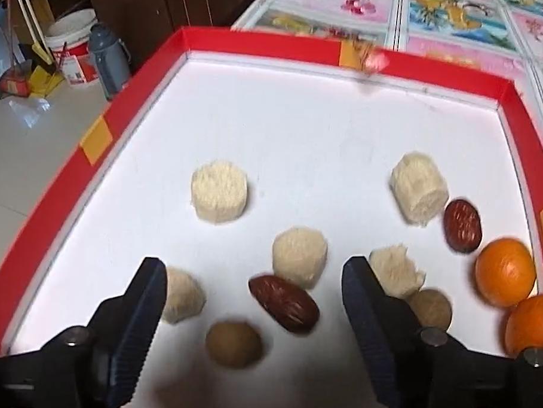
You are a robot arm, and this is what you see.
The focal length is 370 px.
In three-dimensional space, how far apart are the date at 281,298 and the bucket at 68,36?
a) 101.3 cm b) 311.1 cm c) 177.5 cm d) 57.8 cm
=> c)
Hey, how wide's the date at 281,298?
=> 1.6 cm
Does the bucket at 68,36 or the date at 281,298 sit farther from the camera?
a) the date b) the bucket
=> b)
